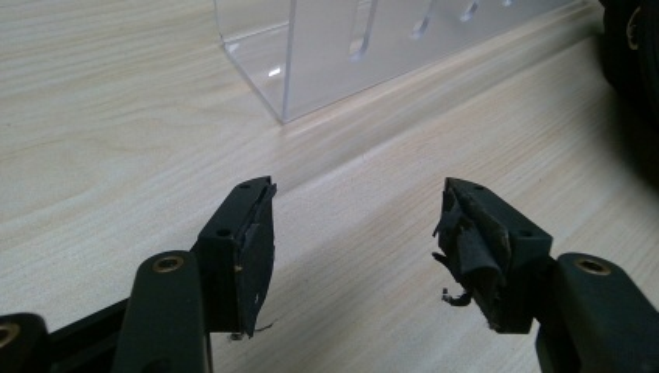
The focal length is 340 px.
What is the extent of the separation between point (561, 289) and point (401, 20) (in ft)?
0.434

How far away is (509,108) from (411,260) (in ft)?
0.397

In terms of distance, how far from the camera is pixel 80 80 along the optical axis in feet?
0.523

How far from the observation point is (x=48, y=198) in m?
0.130

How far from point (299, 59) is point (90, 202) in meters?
0.099

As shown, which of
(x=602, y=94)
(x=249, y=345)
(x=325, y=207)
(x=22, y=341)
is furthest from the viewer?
(x=602, y=94)

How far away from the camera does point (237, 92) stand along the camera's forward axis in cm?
17.2

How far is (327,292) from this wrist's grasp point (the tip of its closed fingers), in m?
0.038

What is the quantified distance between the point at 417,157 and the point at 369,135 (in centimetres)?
2.6

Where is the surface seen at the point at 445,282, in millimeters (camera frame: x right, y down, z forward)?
(48, 39, 139)

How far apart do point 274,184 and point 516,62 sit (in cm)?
18.5

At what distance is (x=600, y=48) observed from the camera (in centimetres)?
25.0

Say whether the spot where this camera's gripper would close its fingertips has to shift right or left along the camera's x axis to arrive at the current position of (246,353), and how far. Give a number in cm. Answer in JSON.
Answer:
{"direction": "left", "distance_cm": 3.8}

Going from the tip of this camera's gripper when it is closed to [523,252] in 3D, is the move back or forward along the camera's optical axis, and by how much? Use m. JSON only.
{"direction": "back", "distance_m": 0.046}

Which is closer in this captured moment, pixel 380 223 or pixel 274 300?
pixel 274 300

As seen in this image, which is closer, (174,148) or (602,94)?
(174,148)

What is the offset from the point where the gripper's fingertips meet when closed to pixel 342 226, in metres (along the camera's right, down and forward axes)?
(-0.004, 0.009, 0.031)

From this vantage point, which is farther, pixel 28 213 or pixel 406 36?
pixel 406 36

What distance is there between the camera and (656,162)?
19.6 centimetres

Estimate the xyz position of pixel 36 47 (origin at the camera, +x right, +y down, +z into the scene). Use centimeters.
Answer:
(-14.4, -6.9, 16.5)

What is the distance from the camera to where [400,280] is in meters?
0.136

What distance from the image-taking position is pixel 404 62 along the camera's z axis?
0.615 feet

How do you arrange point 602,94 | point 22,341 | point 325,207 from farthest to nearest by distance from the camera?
point 602,94 → point 325,207 → point 22,341

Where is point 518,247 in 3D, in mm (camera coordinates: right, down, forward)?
(38, 12, 67)

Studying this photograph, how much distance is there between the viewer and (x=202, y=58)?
0.180 metres

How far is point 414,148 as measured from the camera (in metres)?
0.172

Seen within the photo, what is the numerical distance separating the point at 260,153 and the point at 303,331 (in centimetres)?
8.0
